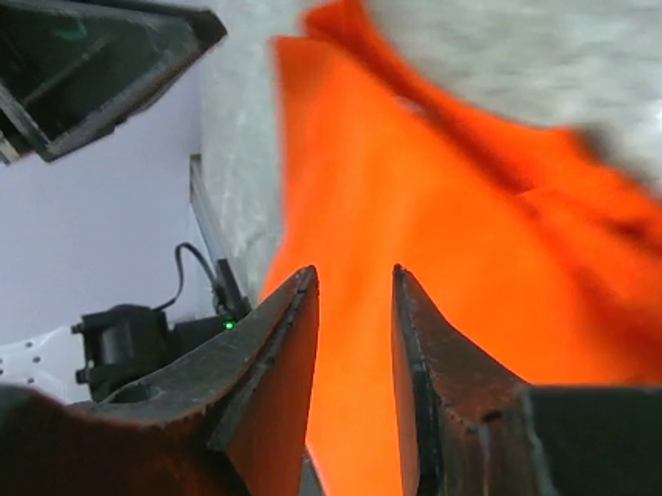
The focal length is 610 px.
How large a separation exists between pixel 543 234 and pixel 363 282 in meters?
0.109

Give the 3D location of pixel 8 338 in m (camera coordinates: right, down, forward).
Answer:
(-0.453, 0.126, 0.898)

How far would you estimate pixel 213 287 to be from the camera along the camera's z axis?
70.3 cm

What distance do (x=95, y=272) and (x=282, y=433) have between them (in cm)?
83.4

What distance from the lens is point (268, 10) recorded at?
428 millimetres

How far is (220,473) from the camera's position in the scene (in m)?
0.068

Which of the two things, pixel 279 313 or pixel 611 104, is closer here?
pixel 279 313

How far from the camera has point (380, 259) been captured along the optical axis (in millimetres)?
248

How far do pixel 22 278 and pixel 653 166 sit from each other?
0.850 m

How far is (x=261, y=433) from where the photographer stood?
0.287ft

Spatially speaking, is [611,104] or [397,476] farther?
[397,476]

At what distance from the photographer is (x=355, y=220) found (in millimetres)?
264

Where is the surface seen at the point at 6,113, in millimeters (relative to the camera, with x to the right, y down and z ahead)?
(-138, -57, 265)

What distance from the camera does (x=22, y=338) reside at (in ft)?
2.968

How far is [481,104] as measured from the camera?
208 millimetres

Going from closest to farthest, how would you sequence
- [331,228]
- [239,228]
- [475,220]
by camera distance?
1. [475,220]
2. [331,228]
3. [239,228]

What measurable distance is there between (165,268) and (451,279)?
0.768 meters

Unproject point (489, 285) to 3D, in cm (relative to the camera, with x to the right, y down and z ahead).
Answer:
(5.0, 1.2, 18.9)

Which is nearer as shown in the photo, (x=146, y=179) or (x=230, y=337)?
(x=230, y=337)

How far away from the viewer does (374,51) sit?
269 millimetres

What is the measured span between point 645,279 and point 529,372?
4.7 cm

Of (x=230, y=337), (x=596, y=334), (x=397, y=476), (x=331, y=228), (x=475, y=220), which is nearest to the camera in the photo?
(x=230, y=337)

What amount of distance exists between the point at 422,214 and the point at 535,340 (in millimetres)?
64
